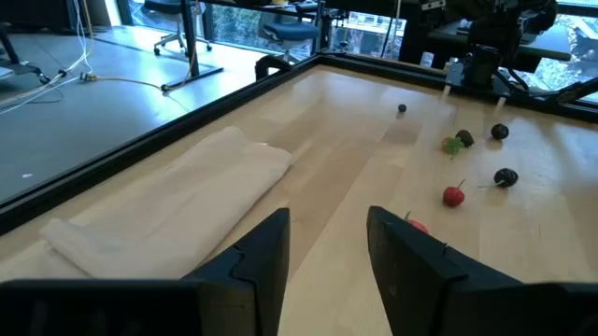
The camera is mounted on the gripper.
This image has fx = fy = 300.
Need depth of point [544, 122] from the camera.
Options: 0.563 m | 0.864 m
0.563 m
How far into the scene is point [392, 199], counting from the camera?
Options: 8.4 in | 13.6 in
13.6 in
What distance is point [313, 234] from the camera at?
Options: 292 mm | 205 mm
292 mm
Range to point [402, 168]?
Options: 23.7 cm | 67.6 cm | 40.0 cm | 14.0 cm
40.0 cm
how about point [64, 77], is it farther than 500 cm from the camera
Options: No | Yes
No
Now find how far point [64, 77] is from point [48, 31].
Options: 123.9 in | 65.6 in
65.6 in
